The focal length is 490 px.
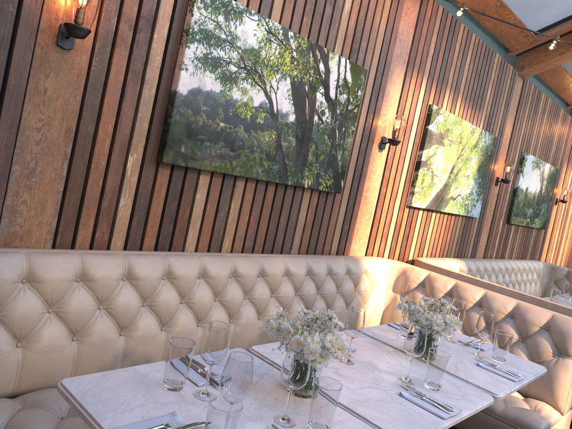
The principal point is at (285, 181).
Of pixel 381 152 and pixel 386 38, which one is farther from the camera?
pixel 381 152

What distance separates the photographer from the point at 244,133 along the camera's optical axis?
3073mm

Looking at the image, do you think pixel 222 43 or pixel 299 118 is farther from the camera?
pixel 299 118

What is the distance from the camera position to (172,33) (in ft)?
8.77

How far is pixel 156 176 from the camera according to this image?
276cm

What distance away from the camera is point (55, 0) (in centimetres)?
224

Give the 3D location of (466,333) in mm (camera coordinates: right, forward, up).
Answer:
(1365, 3744, -1152)

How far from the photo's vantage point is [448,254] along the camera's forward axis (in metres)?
5.64

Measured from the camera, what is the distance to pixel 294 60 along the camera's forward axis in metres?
3.27

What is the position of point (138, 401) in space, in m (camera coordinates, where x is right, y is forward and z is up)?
(-0.45, 1.52, -0.68)

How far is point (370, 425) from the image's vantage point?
5.57ft

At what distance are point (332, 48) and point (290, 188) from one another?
107cm

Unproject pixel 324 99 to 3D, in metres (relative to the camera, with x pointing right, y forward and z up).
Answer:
(0.27, 3.55, 0.59)

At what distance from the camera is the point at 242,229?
3287 millimetres

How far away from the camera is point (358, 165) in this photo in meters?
4.10

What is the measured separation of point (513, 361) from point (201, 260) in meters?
1.85

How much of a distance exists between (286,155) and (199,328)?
1266 millimetres

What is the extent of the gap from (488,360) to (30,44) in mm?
2757

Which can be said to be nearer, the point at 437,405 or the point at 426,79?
the point at 437,405

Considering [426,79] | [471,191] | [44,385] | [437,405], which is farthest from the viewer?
[471,191]

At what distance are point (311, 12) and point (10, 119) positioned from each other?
2050 mm

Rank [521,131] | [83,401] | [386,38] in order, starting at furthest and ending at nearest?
[521,131] > [386,38] > [83,401]

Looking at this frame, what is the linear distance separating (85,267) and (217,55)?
4.43 ft
